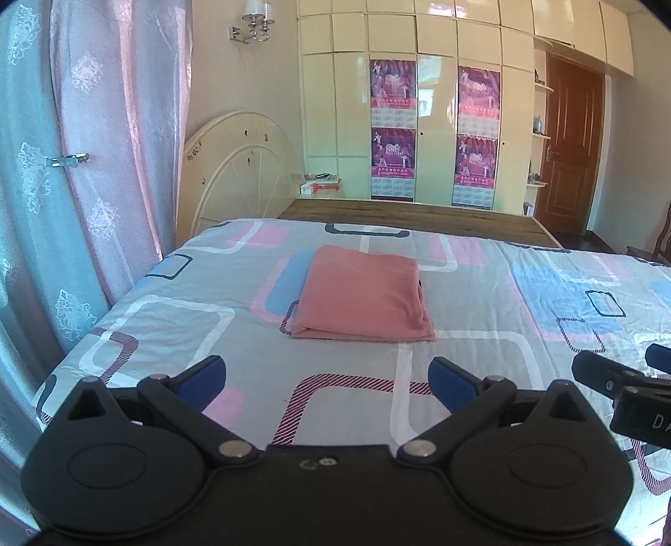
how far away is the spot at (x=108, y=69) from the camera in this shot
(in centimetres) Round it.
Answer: The depth is 46 cm.
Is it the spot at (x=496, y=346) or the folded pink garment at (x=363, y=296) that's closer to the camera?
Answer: The spot at (x=496, y=346) is closest.
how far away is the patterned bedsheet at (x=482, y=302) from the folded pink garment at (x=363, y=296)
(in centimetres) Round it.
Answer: They're about 26 cm apart.
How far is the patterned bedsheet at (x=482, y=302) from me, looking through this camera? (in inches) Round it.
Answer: Around 24 in.
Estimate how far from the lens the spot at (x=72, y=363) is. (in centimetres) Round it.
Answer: It's roughly 44 cm from the lens.
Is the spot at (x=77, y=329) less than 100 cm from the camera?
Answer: Yes
